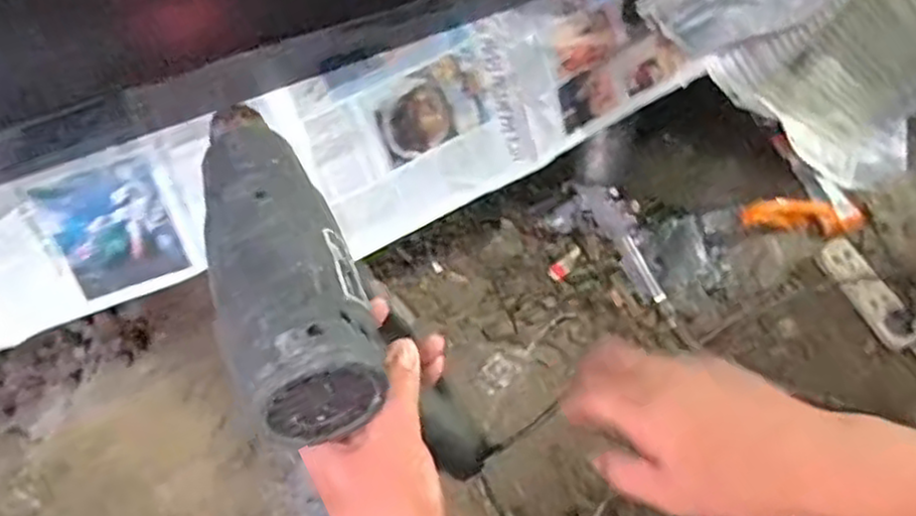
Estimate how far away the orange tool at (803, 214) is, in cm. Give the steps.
Opposite edges: (741, 210), (866, 223)
Actual size across the view ~ 16.3 cm
Size in pixels = sqrt((866 - 741)**2 + (223 - 210)**2) = 126 px
Focal length ~ 740 px
Distance from the camera = focal length * actual size / size in pixels = 740 * 16.3 / 126 = 95.7 cm
